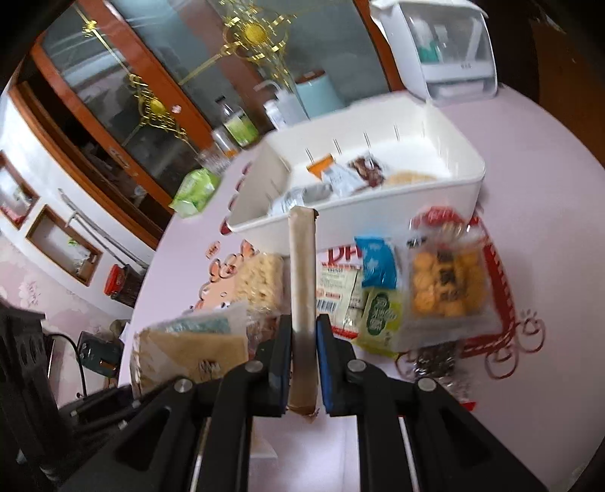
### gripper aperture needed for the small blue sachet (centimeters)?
Approx. 3.4 centimetres.

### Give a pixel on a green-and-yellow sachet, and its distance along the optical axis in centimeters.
column 377, row 309, 21.4 centimetres

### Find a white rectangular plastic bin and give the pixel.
column 358, row 211

